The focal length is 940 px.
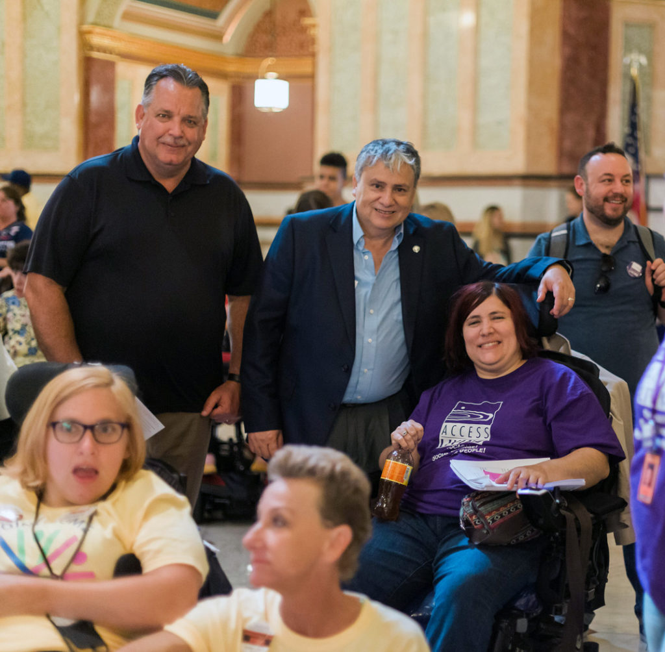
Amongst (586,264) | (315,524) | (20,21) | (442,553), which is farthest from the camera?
(20,21)

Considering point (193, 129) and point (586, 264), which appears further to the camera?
point (586, 264)

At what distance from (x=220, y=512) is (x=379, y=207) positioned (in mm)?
2906

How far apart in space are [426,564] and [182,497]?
97 centimetres

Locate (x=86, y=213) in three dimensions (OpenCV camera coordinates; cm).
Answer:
(-76, -35, 288)

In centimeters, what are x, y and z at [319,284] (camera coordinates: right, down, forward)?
(-4, -13, 302)

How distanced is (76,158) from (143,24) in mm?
2448

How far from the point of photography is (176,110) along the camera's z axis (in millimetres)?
2826

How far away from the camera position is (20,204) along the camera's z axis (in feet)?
23.1

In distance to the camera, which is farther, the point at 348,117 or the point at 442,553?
the point at 348,117

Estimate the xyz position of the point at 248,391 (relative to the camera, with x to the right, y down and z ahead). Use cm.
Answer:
(-27, 21, 303)

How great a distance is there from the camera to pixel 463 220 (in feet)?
31.6

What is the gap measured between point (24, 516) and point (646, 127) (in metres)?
9.43

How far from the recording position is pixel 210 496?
5164mm

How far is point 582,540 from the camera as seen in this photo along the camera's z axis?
8.33ft

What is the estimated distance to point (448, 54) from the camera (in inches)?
376

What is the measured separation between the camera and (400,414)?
3084 millimetres

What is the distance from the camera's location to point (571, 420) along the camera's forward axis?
2.80 metres

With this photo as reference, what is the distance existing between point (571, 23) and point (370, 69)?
2083 mm

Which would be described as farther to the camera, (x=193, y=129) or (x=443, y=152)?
(x=443, y=152)

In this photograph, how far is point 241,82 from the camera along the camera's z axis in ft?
47.4

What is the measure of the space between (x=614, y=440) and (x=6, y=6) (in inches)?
416

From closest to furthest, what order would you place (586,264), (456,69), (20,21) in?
1. (586,264)
2. (456,69)
3. (20,21)
